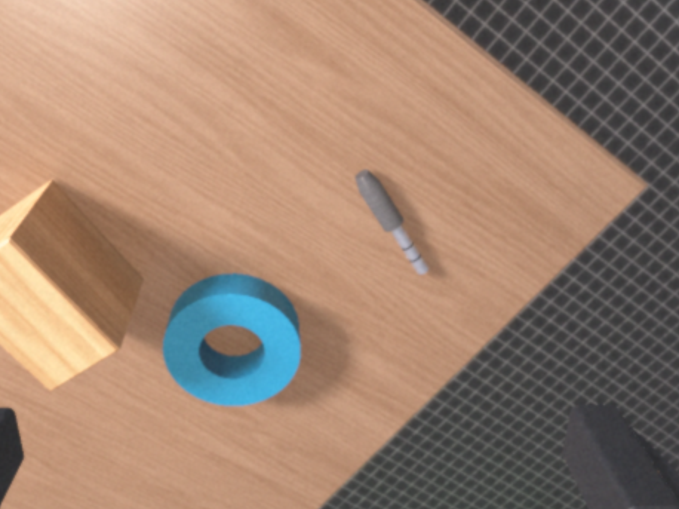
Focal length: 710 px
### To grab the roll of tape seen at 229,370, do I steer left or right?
left

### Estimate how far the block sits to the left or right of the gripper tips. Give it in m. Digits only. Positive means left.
+0.097

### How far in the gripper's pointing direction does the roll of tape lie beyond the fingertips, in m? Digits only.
0.205

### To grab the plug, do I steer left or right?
right

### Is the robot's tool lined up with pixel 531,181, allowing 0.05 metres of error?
Nope.

